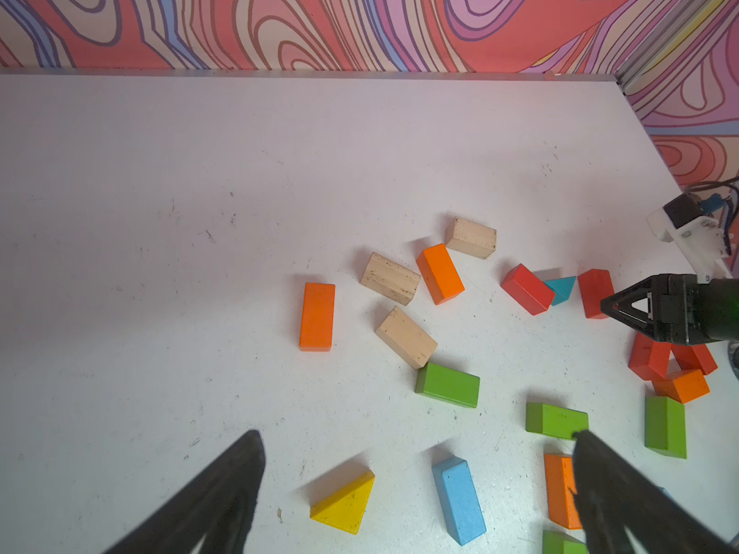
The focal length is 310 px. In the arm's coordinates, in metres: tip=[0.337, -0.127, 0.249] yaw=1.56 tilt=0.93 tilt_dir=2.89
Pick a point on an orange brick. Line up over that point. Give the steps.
Orange brick: pixel (558, 464)
Where the gripper would land: (340, 428)
Offset right in the image ≈ 0.228 m
Offset up in the image ≈ -0.034 m
Image right, in the arm's axes = (cos(yaw), sin(yaw)) = (cos(1.56), sin(1.56)) = (0.011, 1.000)
Image up, in the arm's axes = (-sin(yaw), cos(yaw)) = (-1.000, 0.011)
Move = offset right × image right + offset up × image up = 0.228 × (0.011, 1.000) + (-0.034) × (-1.000, 0.011) = (0.037, 0.228) m
New position = tip + move = (0.337, -0.127) + (0.037, 0.228) = (0.374, 0.101) m
Distance to move = √(0.037² + 0.228²) = 0.231 m
Lined up to begin with (within 0.02 m)? 0.231 ≥ 0.02, so no
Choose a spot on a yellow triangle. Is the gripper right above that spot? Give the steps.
Yellow triangle: pixel (339, 510)
Where the gripper would land: (340, 428)
Offset right in the image ≈ 0.003 m
Offset up in the image ≈ -0.058 m
Image right, in the arm's axes = (cos(yaw), sin(yaw)) = (cos(1.56), sin(1.56)) = (0.011, 1.000)
Image up, in the arm's axes = (-sin(yaw), cos(yaw)) = (-1.000, 0.011)
Move = offset right × image right + offset up × image up = 0.003 × (0.011, 1.000) + (-0.058) × (-1.000, 0.011) = (0.058, 0.002) m
New position = tip + move = (0.337, -0.127) + (0.058, 0.002) = (0.395, -0.125) m
Distance to move = √(0.058² + 0.002²) = 0.058 m
Lined up (within 0.02 m)? 0.058 ≥ 0.02, so no
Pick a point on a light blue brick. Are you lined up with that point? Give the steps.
Light blue brick: pixel (465, 526)
Where the gripper would land: (340, 428)
Offset right in the image ≈ 0.115 m
Offset up in the image ≈ -0.075 m
Image right, in the arm's axes = (cos(yaw), sin(yaw)) = (cos(1.56), sin(1.56)) = (0.011, 1.000)
Image up, in the arm's axes = (-sin(yaw), cos(yaw)) = (-1.000, 0.011)
Move = offset right × image right + offset up × image up = 0.115 × (0.011, 1.000) + (-0.075) × (-1.000, 0.011) = (0.076, 0.114) m
New position = tip + move = (0.337, -0.127) + (0.076, 0.114) = (0.413, -0.013) m
Distance to move = √(0.076² + 0.114²) = 0.137 m
Lined up (within 0.02 m)? 0.137 ≥ 0.02, so no
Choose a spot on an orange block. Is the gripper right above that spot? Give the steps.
Orange block: pixel (318, 312)
Where the gripper would land: (340, 428)
Offset right in the image ≈ -0.034 m
Offset up in the image ≈ 0.097 m
Image right, in the arm's axes = (cos(yaw), sin(yaw)) = (cos(1.56), sin(1.56)) = (0.011, 1.000)
Image up, in the arm's axes = (-sin(yaw), cos(yaw)) = (-1.000, 0.011)
Move = offset right × image right + offset up × image up = -0.034 × (0.011, 1.000) + 0.097 × (-1.000, 0.011) = (-0.097, -0.033) m
New position = tip + move = (0.337, -0.127) + (-0.097, -0.033) = (0.240, -0.160) m
Distance to move = √((-0.097)² + (-0.033)²) = 0.102 m
Lined up (within 0.02 m)? 0.102 ≥ 0.02, so no
